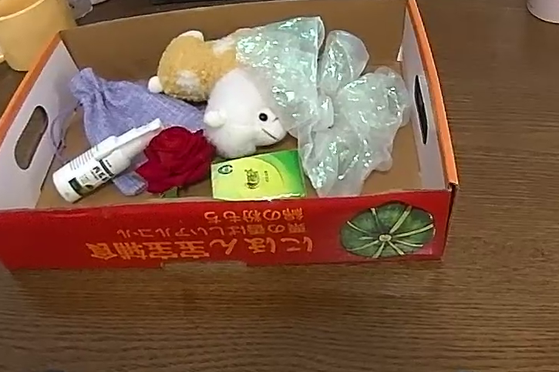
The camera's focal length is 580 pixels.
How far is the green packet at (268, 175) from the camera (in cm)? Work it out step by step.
Physical size ≈ 6.5 cm
Endpoints: (211, 180), (301, 173)
Size in the image = √((301 - 211)² + (180 - 173)²) = 90 px
Depth = focal length × physical size / size in the image = 580 × 6.5 / 90 = 41.9 cm
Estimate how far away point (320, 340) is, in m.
0.349
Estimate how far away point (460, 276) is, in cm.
36.1
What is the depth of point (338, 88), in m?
0.419
